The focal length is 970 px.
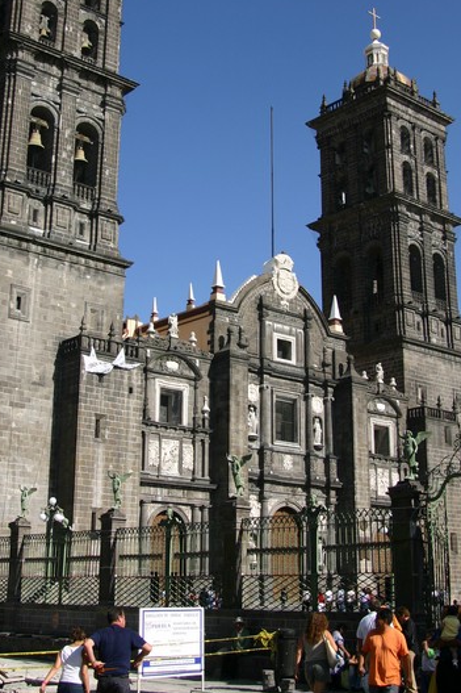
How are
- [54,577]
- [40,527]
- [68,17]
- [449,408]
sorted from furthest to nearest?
[449,408], [68,17], [40,527], [54,577]

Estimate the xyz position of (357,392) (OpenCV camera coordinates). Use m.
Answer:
(5.37, 1.92, 41.04)

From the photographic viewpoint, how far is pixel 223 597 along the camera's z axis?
20.6m

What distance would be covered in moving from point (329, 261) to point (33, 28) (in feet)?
67.4

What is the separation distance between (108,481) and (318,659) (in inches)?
820

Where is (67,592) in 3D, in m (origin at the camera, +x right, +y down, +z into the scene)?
(-3.96, 5.94, 23.94)

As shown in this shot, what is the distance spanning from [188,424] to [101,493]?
5057mm

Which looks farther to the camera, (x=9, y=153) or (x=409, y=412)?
(x=409, y=412)

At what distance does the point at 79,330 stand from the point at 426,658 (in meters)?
21.5

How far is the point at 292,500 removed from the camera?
3830 cm

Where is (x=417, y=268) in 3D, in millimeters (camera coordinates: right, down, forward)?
(9229, -3837, 47723)

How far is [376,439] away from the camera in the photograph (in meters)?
42.4

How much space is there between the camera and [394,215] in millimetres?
46808

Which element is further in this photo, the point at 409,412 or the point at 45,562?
the point at 409,412

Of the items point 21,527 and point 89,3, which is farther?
point 89,3

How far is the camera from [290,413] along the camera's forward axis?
39695 millimetres

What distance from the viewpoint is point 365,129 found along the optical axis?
164 feet

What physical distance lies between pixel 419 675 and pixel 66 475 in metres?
17.8

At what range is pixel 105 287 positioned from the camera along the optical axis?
35437mm

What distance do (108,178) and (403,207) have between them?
1691 centimetres

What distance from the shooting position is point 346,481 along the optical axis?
40008 mm

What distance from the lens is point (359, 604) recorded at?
795 inches

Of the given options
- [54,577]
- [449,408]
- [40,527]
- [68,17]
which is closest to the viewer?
[54,577]
